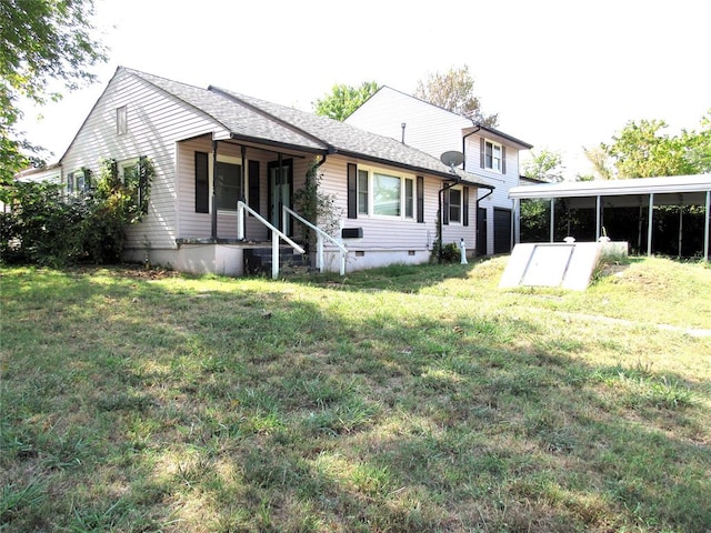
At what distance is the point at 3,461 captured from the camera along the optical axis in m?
2.33

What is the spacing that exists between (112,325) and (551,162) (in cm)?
4391

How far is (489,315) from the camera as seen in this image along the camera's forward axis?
19.2 feet

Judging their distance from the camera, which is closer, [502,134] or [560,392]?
[560,392]

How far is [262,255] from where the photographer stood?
10008 millimetres

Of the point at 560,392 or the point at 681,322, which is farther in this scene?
the point at 681,322

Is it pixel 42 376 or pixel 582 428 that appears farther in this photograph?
pixel 42 376

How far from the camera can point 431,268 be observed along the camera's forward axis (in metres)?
12.6

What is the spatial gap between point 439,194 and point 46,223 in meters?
11.0

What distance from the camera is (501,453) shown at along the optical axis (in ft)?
8.25

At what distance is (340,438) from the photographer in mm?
2668

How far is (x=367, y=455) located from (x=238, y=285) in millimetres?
5942

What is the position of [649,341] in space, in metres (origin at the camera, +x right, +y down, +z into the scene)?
(3.09, 0.79, 5.03)

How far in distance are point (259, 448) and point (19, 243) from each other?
11.9 m

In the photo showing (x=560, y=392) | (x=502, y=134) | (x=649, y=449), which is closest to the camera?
(x=649, y=449)

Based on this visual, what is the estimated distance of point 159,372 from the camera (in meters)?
3.60

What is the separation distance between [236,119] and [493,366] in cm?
879

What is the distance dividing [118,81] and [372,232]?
7.87 meters

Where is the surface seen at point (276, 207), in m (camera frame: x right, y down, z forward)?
(-2.03, -1.52, 12.22)

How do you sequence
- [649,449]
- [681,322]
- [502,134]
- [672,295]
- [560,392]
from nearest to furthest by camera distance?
[649,449], [560,392], [681,322], [672,295], [502,134]

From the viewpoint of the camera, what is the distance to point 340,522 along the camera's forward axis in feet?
6.36

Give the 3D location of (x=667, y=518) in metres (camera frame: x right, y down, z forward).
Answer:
(1.30, 1.05, 2.00)

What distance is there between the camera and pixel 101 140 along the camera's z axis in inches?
516
